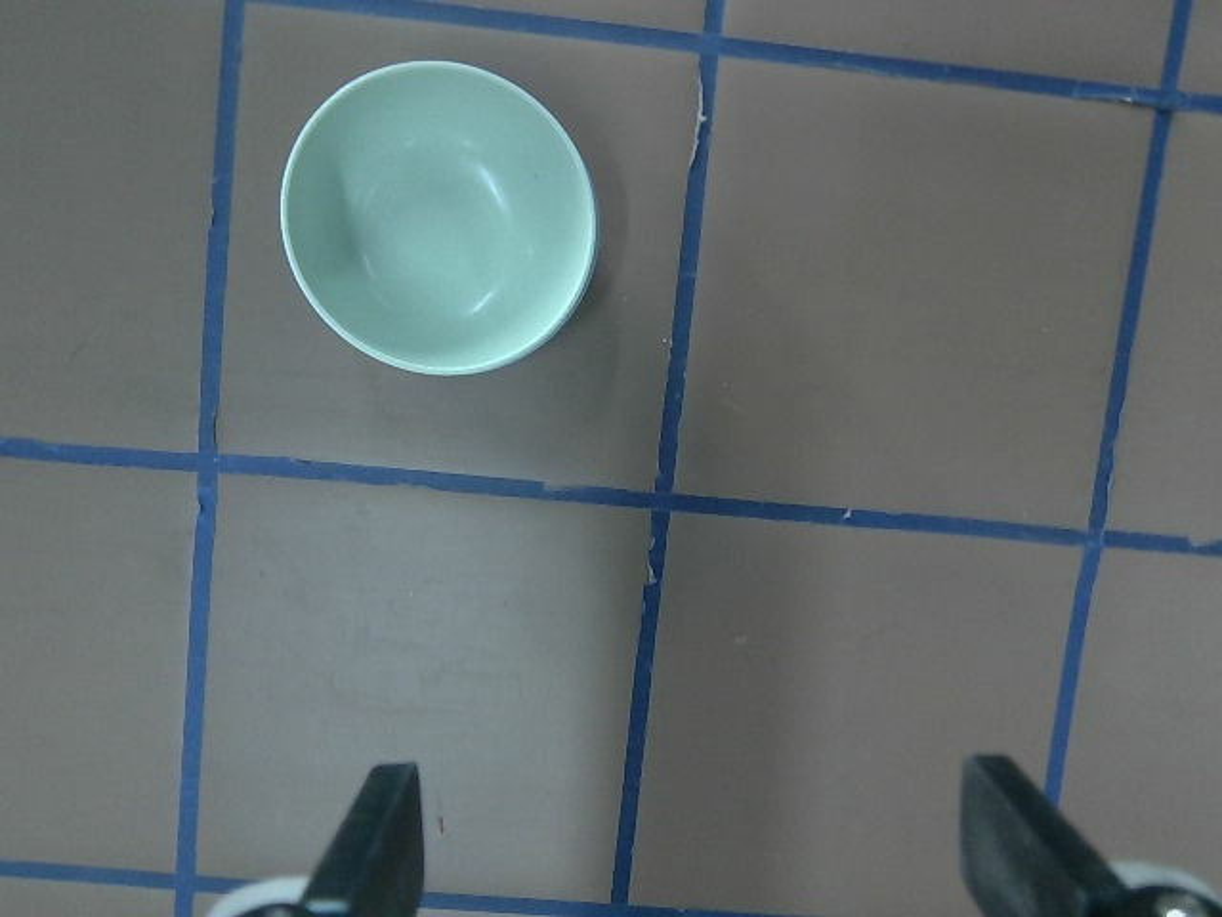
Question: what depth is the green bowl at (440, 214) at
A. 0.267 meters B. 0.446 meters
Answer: B

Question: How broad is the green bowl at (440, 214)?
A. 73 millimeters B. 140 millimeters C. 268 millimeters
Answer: B

